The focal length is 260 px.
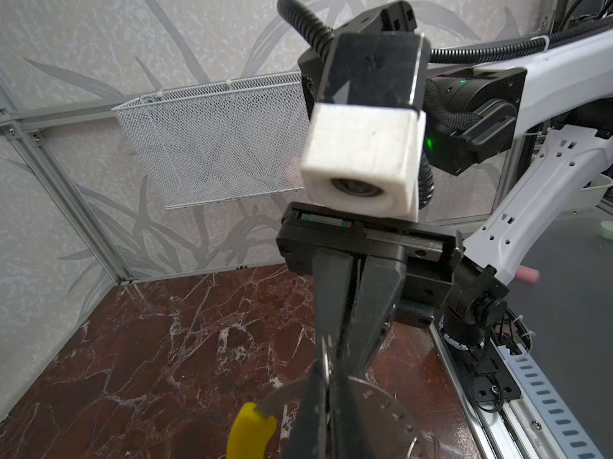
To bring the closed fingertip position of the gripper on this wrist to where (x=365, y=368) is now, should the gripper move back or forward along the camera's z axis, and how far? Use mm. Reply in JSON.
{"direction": "forward", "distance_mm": 25}

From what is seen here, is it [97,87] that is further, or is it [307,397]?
[97,87]

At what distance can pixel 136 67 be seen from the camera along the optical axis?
1.680 feet

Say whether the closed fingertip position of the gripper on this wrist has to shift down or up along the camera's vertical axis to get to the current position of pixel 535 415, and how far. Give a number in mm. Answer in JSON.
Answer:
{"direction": "down", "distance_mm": 176}

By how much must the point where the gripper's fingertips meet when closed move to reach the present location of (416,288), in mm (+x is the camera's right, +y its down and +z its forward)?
(57, -18, 53)

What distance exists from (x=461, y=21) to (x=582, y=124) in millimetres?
303

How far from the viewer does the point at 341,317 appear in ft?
0.396

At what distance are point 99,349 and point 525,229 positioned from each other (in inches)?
29.21

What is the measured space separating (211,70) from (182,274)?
45.1cm

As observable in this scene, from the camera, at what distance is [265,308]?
1.775ft

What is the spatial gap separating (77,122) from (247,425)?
0.685 meters

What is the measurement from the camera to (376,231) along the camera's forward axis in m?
0.142

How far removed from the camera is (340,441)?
6.0cm

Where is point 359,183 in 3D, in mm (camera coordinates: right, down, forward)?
(17, -13, 78)

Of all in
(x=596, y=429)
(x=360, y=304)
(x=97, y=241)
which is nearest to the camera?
(x=360, y=304)

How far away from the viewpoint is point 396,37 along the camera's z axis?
74 millimetres

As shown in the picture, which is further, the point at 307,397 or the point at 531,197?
the point at 531,197

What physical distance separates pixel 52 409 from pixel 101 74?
548 mm

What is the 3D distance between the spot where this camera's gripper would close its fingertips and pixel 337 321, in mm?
29

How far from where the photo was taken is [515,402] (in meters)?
0.325

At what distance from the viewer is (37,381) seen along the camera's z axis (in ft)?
1.658

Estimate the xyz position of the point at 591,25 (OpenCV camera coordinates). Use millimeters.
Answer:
(276, -185, 223)

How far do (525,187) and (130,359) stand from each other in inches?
27.12

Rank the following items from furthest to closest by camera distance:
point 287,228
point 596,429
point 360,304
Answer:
point 596,429 → point 287,228 → point 360,304

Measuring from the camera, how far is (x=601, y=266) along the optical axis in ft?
1.505

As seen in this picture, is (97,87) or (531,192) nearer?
(531,192)

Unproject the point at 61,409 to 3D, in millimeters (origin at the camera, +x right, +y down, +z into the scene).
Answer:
(-389, 270, 452)
